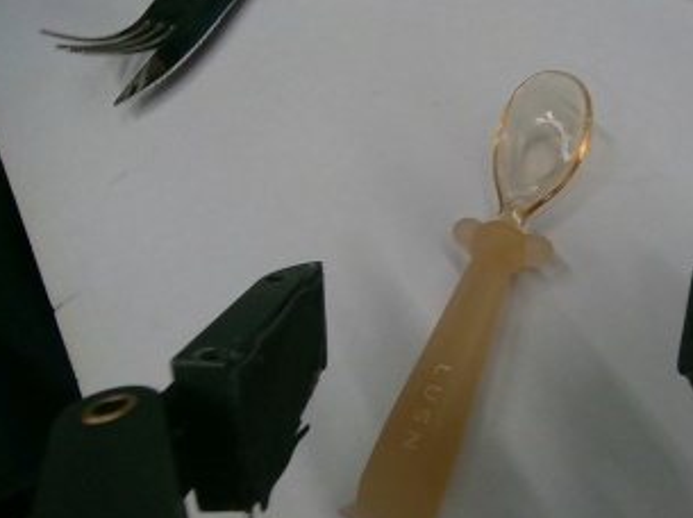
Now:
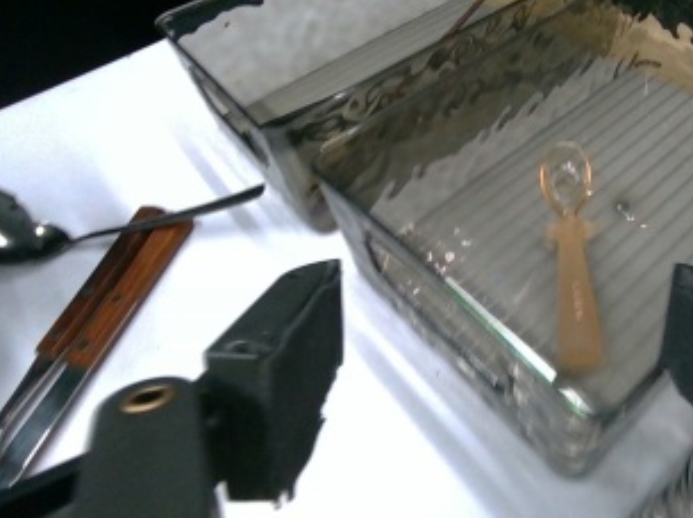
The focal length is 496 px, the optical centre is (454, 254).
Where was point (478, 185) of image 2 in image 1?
out of view
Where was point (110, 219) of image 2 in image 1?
out of view
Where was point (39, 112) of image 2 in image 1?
out of view
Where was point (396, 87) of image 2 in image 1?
out of view
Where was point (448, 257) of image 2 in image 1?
out of view
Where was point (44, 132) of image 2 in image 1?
out of view
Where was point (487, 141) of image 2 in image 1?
out of view
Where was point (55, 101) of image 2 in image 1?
out of view
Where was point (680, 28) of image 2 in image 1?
out of view
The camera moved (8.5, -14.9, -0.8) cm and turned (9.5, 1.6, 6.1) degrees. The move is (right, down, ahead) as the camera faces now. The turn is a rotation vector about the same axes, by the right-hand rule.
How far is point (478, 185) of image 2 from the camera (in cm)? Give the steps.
Match in image 1: out of view, so can't triangulate
Depth by eye: about 29.0 cm
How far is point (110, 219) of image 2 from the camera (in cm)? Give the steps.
Match in image 1: out of view, so can't triangulate
Depth by eye: about 30.6 cm
